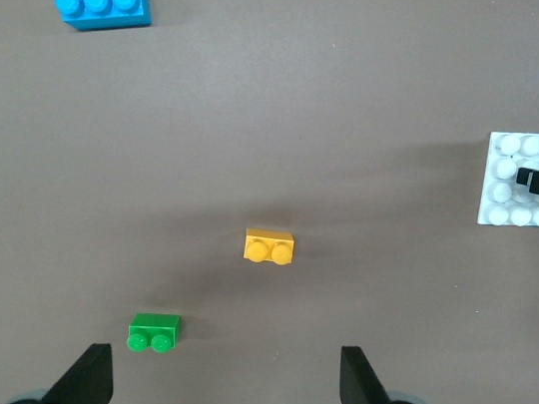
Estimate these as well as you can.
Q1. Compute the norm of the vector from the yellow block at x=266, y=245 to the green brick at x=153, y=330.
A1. around 19.2 cm

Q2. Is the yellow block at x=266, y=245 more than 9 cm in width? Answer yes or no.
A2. no

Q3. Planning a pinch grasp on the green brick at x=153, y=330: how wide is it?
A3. around 6.6 cm

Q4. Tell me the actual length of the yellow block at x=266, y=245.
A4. around 5.9 cm

